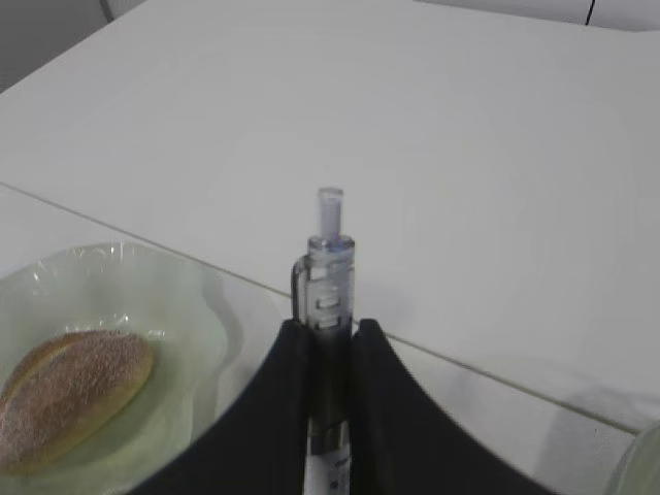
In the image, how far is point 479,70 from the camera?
2.152 feet

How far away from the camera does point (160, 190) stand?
55.2 centimetres

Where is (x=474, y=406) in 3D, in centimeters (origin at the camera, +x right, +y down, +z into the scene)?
(10.2, 12.7, 36.1)

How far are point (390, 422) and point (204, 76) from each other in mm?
699

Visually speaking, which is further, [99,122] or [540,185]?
[99,122]

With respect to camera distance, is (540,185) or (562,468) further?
(540,185)

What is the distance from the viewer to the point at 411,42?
720mm

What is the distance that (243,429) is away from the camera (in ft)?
0.245

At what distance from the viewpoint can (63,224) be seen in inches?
20.79

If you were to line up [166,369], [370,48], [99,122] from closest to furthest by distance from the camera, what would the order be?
[166,369] < [99,122] < [370,48]

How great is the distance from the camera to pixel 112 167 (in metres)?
0.586

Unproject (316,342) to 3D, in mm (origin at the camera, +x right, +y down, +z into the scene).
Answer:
(-3, 25, 110)

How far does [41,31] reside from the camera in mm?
1098

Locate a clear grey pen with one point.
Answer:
(328, 268)

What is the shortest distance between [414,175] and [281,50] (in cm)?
33.3

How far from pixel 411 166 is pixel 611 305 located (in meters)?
0.230

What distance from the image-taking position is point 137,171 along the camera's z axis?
1.895ft

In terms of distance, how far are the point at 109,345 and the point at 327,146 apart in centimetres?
32.1
